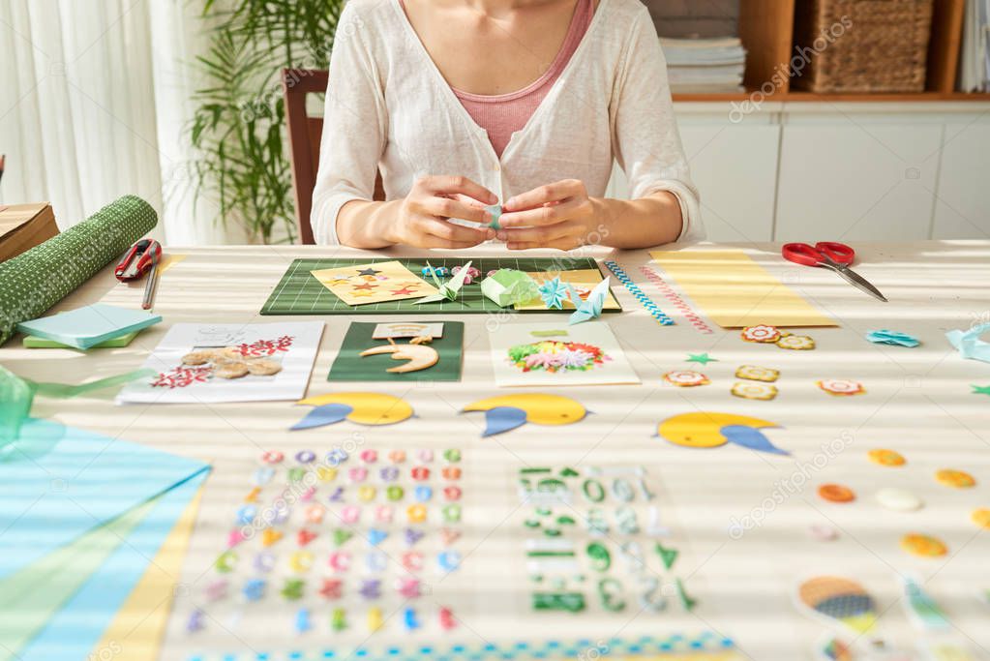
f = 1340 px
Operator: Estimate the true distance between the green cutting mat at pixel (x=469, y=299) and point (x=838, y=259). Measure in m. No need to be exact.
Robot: About 0.5 m, straight-line.
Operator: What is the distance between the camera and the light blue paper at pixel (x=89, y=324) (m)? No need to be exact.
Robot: 1.3 m or so.
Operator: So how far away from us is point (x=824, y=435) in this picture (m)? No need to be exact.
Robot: 1.1 m from the camera.
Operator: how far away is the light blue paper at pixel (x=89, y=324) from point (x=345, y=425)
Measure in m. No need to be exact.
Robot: It comes to 0.3 m.
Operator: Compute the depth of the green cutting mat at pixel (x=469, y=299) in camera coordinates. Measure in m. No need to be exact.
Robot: The depth is 1.5 m.
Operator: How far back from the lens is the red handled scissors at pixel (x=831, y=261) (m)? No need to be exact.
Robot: Roughly 1.6 m from the viewpoint.
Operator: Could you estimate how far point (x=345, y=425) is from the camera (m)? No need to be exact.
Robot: It's about 1.1 m away.
